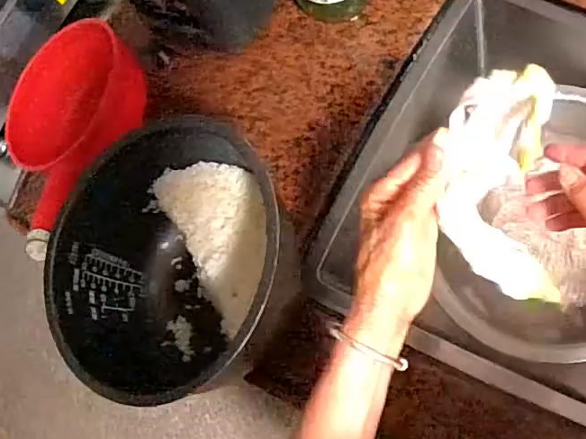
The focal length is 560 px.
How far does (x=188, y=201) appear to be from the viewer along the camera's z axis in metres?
0.541

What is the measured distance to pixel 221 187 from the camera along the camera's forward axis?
528 millimetres

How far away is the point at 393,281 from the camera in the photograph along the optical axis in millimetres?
343

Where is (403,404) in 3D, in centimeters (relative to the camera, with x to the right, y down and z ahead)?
(10.0, 17.5, 50.0)

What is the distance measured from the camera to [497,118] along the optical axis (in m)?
0.362

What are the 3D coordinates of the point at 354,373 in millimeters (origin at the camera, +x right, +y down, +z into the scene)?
(38, 97, 343)

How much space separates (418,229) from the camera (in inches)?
13.49

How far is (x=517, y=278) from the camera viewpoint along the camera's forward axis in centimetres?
45.1

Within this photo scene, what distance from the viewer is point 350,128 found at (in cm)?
58.9

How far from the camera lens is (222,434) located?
1398mm

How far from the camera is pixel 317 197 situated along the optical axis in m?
0.583
